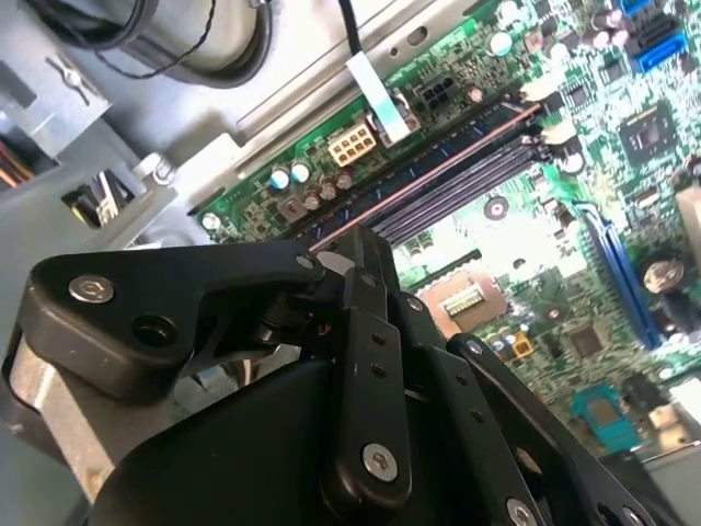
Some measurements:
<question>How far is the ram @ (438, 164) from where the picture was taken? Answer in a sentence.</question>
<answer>It's 167 millimeters away.</answer>
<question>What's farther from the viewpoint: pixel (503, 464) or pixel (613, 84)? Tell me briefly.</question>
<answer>Pixel (613, 84), I'd say.</answer>
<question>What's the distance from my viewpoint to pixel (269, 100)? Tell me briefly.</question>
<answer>Roughly 198 millimeters.</answer>
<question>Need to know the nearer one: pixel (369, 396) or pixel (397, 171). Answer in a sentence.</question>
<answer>Pretty sure it's pixel (369, 396).</answer>
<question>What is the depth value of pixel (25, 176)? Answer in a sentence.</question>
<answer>The depth is 181 millimeters.</answer>
